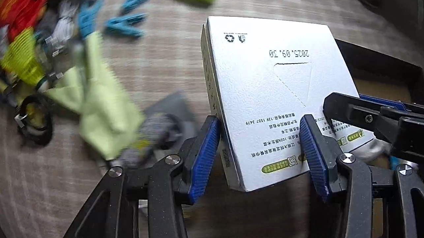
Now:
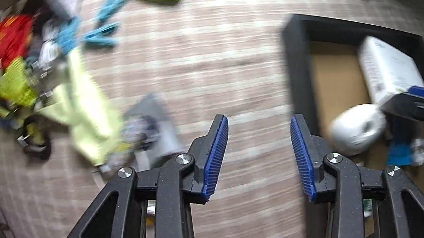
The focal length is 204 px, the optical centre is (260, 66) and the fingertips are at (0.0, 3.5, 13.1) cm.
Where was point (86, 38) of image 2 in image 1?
[110, 23]
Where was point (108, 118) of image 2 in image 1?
[126, 112]
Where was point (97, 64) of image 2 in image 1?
[118, 53]
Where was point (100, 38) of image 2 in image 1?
[125, 27]
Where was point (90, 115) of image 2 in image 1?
[105, 106]
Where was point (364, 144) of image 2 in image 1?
[369, 157]
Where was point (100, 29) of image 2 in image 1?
[126, 17]
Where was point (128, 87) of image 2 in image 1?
[151, 82]
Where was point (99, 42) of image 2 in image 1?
[124, 31]
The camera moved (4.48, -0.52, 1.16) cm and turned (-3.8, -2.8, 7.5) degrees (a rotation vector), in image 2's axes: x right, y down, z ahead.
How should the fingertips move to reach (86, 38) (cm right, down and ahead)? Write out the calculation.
Same point in image 1: (110, 23)
Lens distortion: too large to triangulate
Estimated depth ≈ 19.1 cm
Right of the camera ≈ -22.6 cm
Down from the camera ≈ -3.7 cm
From the fingertips = (right, down, depth) - fingertips = (-22.6, -3.7, 19.1) - (0.0, 3.5, 13.1) = (-22.6, -7.2, 6.0) cm
If I closed now, would that point be between the fingertips? no
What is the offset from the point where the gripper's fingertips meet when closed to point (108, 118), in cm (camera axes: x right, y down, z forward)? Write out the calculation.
Same point in image 1: (126, 112)
Lens distortion: too large to triangulate
Estimated depth ≈ 18.2 cm
Right of the camera ≈ -17.6 cm
Down from the camera ≈ 6.1 cm
From the fingertips = (right, down, depth) - fingertips = (-17.6, 6.1, 18.2) - (0.0, 3.5, 13.1) = (-17.6, 2.6, 5.1) cm
If I closed now, would that point be between the fingertips? no
